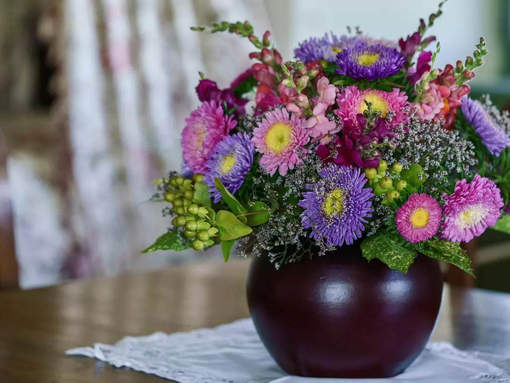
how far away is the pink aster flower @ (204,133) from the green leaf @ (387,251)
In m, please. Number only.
0.22
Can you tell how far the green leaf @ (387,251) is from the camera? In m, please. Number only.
0.86
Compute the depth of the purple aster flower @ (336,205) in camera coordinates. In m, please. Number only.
0.85
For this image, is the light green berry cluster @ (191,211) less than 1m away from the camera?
yes
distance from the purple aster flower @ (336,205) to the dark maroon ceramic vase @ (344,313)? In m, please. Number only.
0.11
